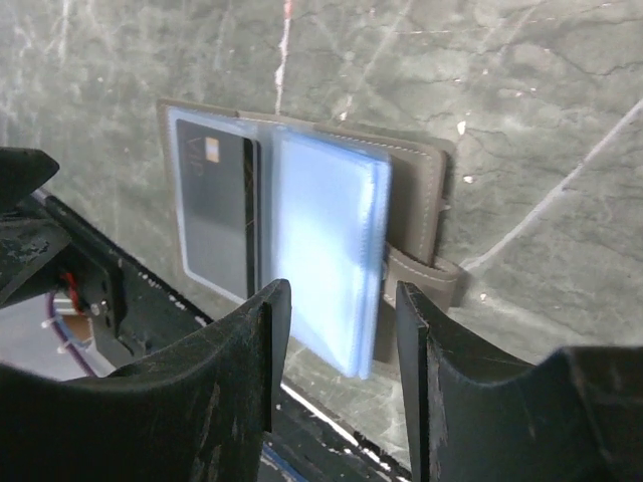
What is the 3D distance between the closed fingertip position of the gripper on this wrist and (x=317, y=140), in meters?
0.06

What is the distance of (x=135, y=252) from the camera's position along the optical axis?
12.70 inches

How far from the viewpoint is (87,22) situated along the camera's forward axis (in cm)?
27.1

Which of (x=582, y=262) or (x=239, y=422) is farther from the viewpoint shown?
(x=582, y=262)

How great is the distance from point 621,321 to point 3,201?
0.27m

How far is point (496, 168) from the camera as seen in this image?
14.0cm

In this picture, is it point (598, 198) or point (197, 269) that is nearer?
point (598, 198)

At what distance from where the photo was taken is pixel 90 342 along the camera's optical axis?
0.42 metres

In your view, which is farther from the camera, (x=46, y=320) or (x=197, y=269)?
(x=46, y=320)

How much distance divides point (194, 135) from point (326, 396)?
15.1cm

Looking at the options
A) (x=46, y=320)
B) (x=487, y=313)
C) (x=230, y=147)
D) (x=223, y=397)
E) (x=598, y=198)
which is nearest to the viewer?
(x=223, y=397)

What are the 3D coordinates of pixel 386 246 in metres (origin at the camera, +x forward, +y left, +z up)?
(0.162, -0.025, -0.002)

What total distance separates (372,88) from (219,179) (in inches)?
3.58

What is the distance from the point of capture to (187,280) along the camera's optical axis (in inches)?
11.34

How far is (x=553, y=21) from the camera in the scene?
11.8 centimetres

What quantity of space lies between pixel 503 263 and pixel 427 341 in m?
0.07

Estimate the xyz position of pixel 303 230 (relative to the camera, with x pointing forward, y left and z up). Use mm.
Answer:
(187, 7, 4)

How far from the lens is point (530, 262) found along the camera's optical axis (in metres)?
0.14

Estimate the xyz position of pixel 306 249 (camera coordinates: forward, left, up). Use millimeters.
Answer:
(188, 6, -4)

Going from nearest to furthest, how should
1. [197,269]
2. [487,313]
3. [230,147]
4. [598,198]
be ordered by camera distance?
[598,198] → [487,313] → [230,147] → [197,269]

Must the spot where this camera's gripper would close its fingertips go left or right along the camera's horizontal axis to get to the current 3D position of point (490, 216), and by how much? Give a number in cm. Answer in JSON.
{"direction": "right", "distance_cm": 5.1}

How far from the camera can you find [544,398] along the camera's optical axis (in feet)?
0.12

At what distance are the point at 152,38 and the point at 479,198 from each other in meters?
0.19

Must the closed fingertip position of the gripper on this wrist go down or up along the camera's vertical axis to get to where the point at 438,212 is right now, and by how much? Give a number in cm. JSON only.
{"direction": "up", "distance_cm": 2.9}

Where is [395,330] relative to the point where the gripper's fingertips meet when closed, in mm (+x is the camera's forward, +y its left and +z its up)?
(36, -24, -21)

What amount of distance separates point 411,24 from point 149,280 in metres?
0.25

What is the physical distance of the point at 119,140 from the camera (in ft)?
0.95
